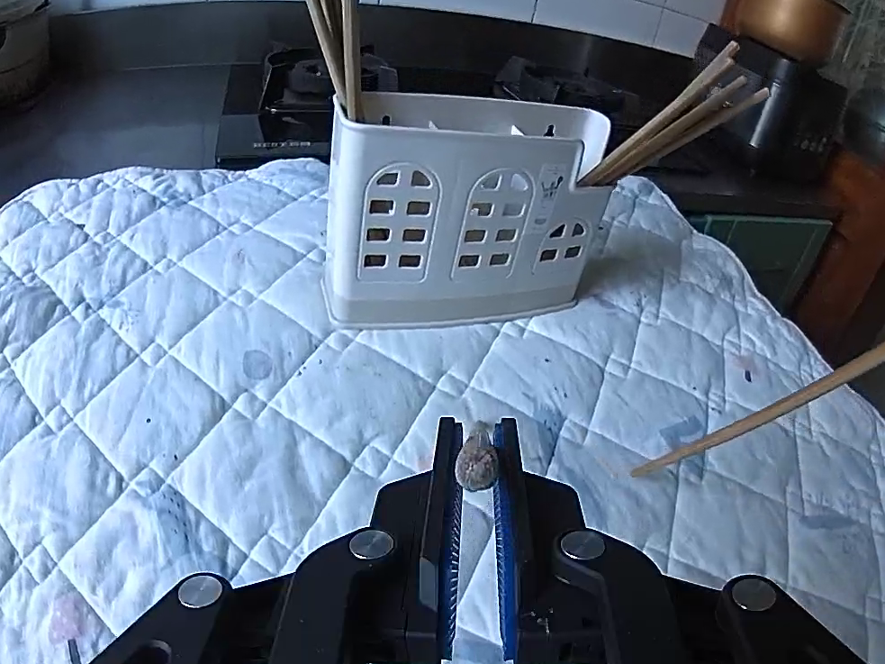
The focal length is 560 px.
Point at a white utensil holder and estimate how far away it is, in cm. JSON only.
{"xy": [465, 213], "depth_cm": 33.7}
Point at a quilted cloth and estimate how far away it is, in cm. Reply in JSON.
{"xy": [159, 343], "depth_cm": 31.6}
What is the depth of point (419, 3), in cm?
97.4
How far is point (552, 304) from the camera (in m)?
0.425
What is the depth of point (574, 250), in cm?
40.1
